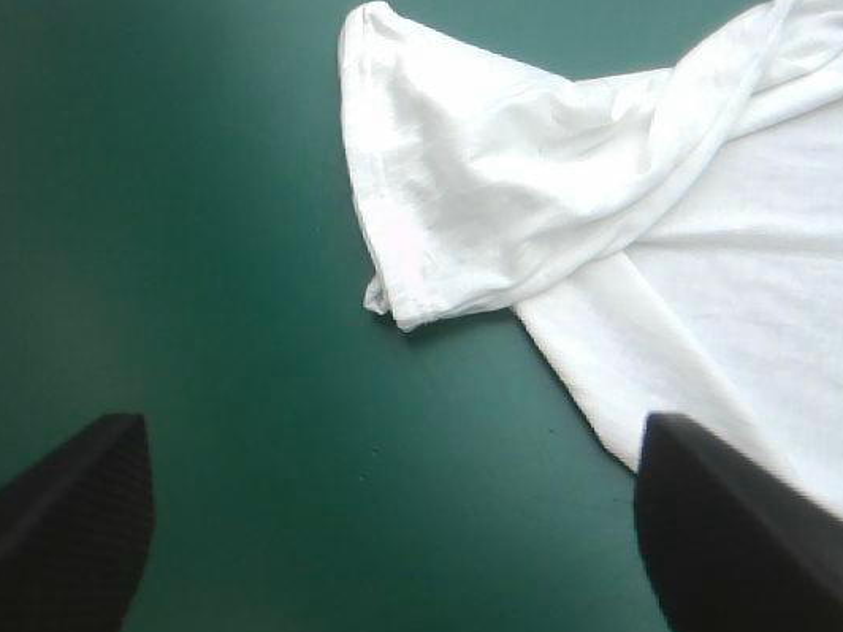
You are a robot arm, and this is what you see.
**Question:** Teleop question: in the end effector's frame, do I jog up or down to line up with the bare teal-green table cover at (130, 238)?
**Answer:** Down

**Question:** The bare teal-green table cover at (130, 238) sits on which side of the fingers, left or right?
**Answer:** Left

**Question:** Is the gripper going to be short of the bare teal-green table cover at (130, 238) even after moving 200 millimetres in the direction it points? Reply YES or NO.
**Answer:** YES

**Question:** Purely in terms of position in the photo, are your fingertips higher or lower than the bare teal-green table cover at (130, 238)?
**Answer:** Lower

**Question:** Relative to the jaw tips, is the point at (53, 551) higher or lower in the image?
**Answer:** Lower

